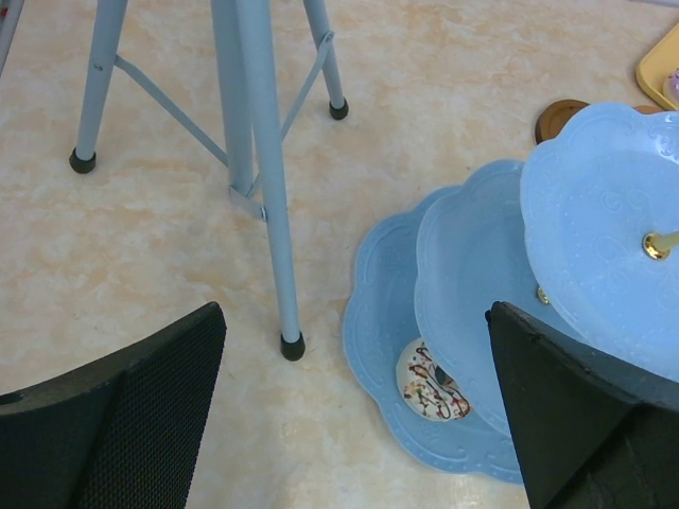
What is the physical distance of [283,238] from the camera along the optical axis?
0.276m

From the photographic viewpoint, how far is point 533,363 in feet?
0.363

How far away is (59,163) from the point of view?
0.412 m

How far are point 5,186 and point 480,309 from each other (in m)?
0.401

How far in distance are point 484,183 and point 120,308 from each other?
0.988ft

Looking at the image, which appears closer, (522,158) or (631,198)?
(631,198)

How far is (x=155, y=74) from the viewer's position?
46.0cm

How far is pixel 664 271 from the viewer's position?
22.0cm

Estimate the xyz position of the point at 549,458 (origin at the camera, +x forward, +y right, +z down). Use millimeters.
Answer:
(102, 48, 47)

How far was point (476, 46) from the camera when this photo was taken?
54.7cm

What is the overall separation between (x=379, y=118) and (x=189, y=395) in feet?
1.357

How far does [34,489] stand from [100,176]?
40.0cm

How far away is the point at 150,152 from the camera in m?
0.429

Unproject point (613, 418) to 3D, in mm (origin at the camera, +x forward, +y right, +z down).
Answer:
(76, 47, 28)

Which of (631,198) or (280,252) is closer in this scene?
(631,198)

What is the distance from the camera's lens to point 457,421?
0.370 m

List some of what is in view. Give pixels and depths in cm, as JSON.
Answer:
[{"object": "white sprinkled donut", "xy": [433, 383], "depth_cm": 35.2}, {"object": "stand", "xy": [577, 244], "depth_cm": 21.6}]

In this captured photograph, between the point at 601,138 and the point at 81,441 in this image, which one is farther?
the point at 601,138
